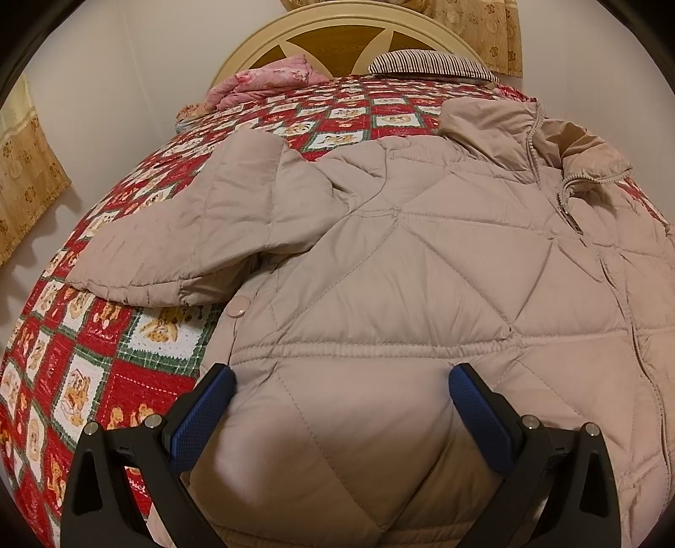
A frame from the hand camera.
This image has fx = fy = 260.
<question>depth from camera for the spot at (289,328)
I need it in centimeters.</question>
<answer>11.4 centimeters</answer>
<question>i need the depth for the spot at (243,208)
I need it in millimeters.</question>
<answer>140 millimeters</answer>
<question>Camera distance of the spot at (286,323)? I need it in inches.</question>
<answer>4.5 inches</answer>
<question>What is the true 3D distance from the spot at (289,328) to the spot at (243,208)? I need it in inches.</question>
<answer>3.0 inches</answer>
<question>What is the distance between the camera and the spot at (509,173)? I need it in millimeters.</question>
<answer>187 millimeters</answer>
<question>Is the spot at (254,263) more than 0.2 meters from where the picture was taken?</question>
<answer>No</answer>
